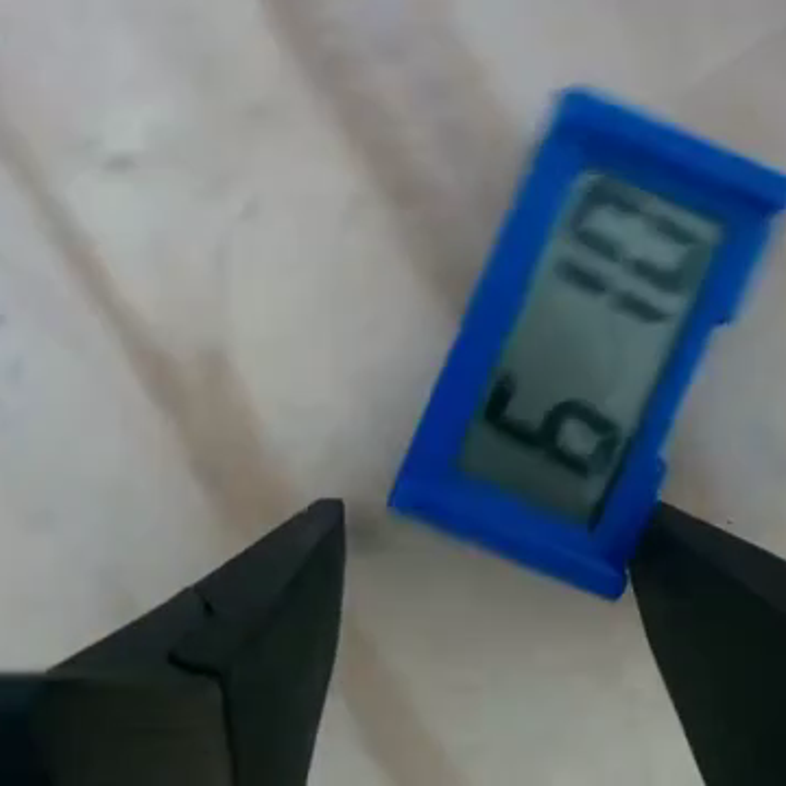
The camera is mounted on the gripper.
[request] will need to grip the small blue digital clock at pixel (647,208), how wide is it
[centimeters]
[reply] 3.0
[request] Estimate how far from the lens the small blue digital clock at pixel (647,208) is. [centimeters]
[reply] 9.2
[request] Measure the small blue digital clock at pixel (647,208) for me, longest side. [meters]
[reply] 0.057
